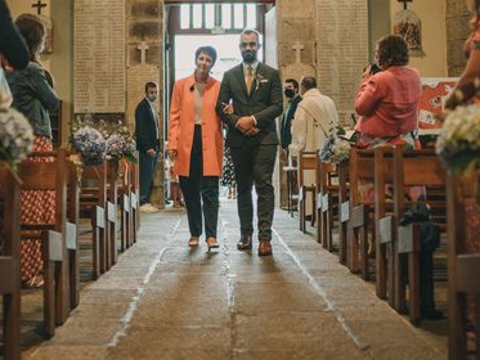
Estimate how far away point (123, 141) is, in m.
6.72
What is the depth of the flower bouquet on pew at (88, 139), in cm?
617.6
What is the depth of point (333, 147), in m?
6.45
